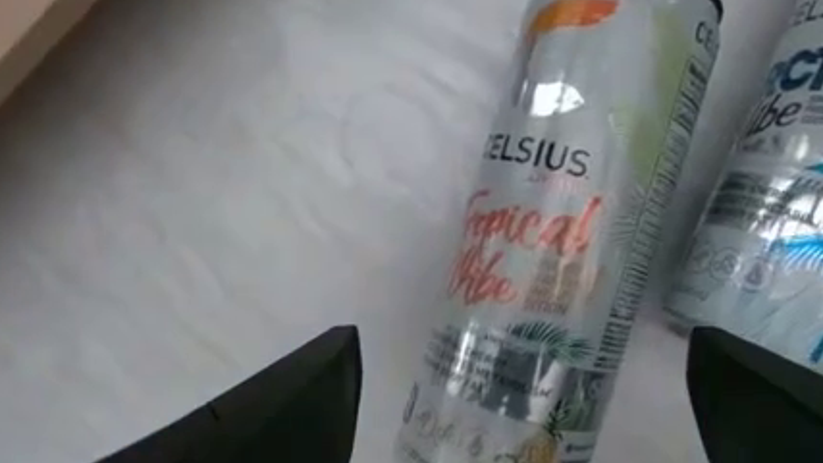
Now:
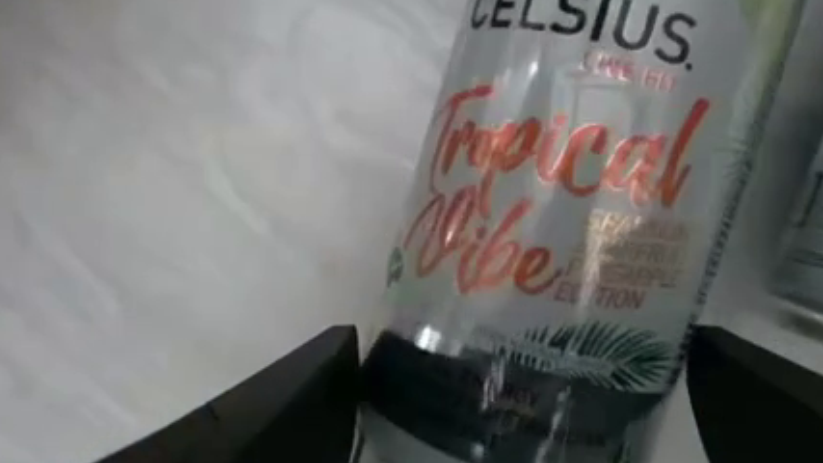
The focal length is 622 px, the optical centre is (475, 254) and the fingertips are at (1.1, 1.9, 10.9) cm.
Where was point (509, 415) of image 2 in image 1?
[488, 373]
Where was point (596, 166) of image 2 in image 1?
[535, 233]
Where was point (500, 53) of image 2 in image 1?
[492, 172]
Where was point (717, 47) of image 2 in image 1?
[602, 167]
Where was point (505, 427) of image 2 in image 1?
[486, 380]
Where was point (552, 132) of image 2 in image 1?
[513, 214]
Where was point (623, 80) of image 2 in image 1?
[550, 186]
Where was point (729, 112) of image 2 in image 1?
[611, 203]
